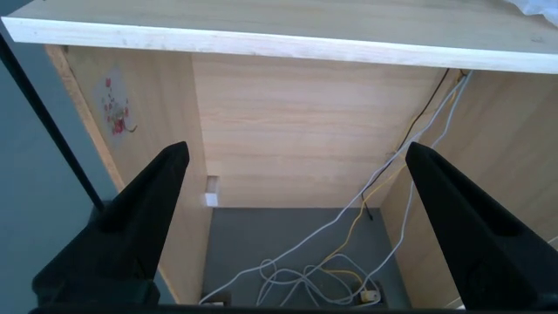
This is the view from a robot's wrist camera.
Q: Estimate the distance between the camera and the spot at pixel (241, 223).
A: 1176 mm
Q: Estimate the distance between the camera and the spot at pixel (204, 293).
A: 1013 mm
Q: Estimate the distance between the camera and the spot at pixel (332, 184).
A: 1154 mm
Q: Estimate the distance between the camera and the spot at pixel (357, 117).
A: 915 mm
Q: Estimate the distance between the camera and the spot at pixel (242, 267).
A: 1076 mm
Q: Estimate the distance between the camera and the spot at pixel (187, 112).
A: 702 mm
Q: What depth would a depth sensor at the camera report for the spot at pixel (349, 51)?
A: 208 mm
